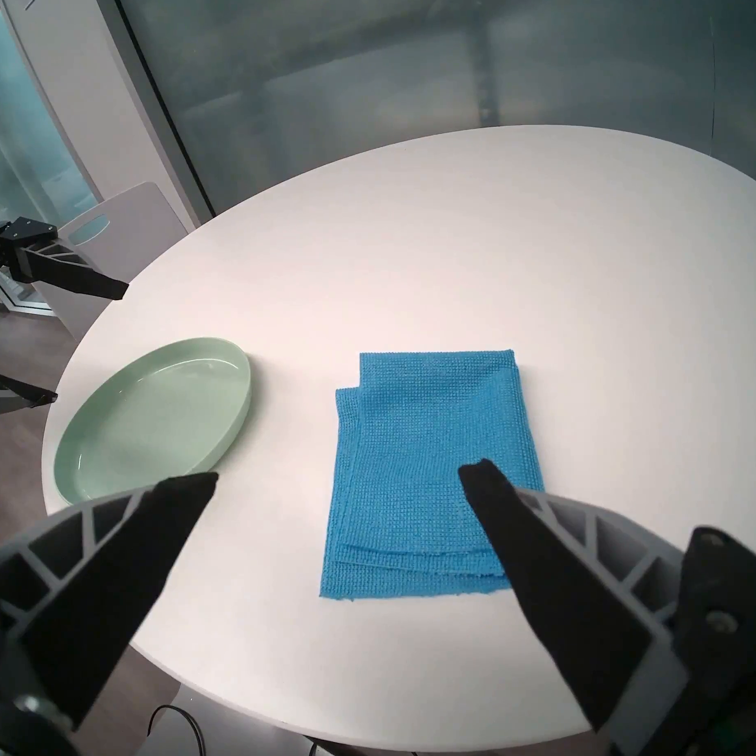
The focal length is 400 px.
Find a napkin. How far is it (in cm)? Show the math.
Pixel: (428, 481)
Endpoints: (428, 352), (433, 595)
Size in pixels = √((433 - 428)² + (595 - 352)²) = 243 px
Actual size ≈ 14.3 cm
Depth = focal length × actual size / size in pixels = 400 × 14.3 / 243 = 23.5 cm
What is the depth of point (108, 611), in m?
0.066
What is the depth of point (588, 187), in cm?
43.9
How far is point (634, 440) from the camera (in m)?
0.210
